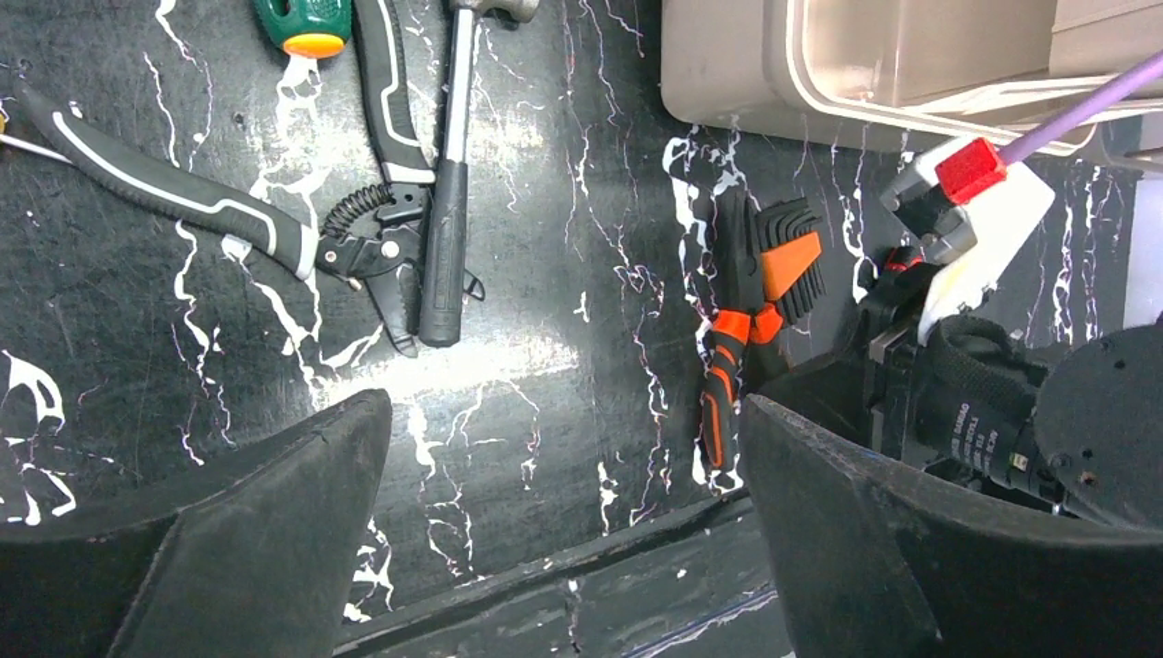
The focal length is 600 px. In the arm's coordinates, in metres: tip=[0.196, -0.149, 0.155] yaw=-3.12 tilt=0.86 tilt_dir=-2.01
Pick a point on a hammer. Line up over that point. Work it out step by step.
Hammer: pixel (442, 291)
Where the gripper would land: (434, 341)
Error right in the picture ~ 0.004 m
Error up in the picture ~ 0.022 m
Picture right, in the arm's axes = (cos(yaw), sin(yaw)) = (cos(-3.12), sin(-3.12)) = (-1.000, -0.022)
Picture up, in the arm's axes = (-sin(yaw), cos(yaw)) = (0.022, -1.000)
Move = error right * picture right + error up * picture up = 0.004 * (-1.000, -0.022) + 0.022 * (0.022, -1.000) = (-0.004, -0.022) m
Target = tip + move = (0.196, -0.149) + (-0.004, -0.022) = (0.192, -0.171) m
Length of the move = sqrt((-0.004)**2 + (-0.022)**2) = 0.022 m
Lined up before moving (within 0.02 m)? 0.022 >= 0.02, so no
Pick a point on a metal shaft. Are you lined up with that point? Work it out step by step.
Metal shaft: pixel (454, 143)
Where the gripper would land: (434, 341)
Error right in the picture ~ 0.012 m
Error up in the picture ~ 0.085 m
Picture right, in the arm's axes = (cos(yaw), sin(yaw)) = (cos(-3.12), sin(-3.12)) = (-1.000, -0.022)
Picture up, in the arm's axes = (-sin(yaw), cos(yaw)) = (0.022, -1.000)
Move = error right * picture right + error up * picture up = 0.012 * (-1.000, -0.022) + 0.085 * (0.022, -1.000) = (-0.010, -0.085) m
Target = tip + move = (0.196, -0.149) + (-0.010, -0.085) = (0.186, -0.234) m
Length of the move = sqrt((-0.010)**2 + (-0.085)**2) = 0.086 m
Lined up (within 0.02 m)? 0.086 >= 0.02, so no
